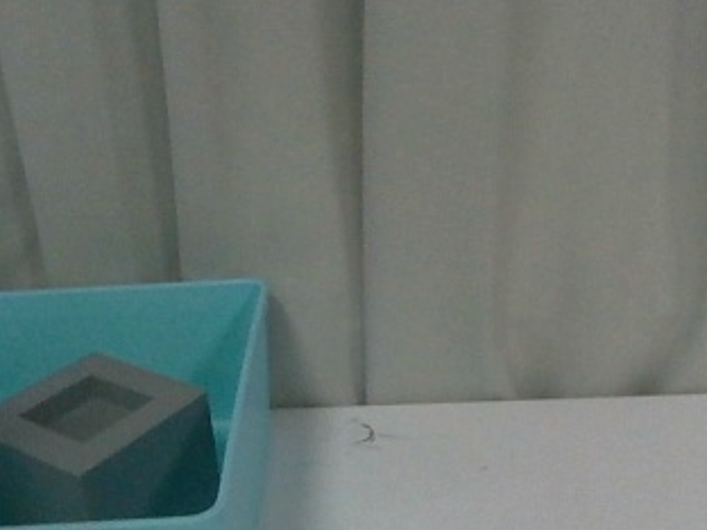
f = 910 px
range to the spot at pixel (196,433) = 483 millimeters
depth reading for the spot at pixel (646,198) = 550 millimeters
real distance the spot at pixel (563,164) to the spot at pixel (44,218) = 313 millimeters
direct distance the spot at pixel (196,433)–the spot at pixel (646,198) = 302 millimeters
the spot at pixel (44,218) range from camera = 562 millimeters
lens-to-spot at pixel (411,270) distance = 567 millimeters
